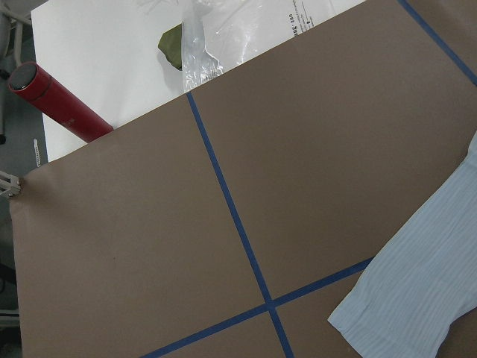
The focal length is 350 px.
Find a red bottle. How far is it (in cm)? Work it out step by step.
Location: (56, 101)
Edge pixels: (49, 117), (70, 92)
Size in pixels = sqrt((70 - 49)^2 + (117 - 92)^2) = 33 px
Actual size ≈ 6.2 cm
Depth = focal length * actual size / size in pixels = 350 * 6.2 / 33 = 65.8 cm
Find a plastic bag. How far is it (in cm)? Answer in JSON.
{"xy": [197, 38], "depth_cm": 76.3}
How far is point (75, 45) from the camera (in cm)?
95.4
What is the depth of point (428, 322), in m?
0.41
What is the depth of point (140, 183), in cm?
59.8
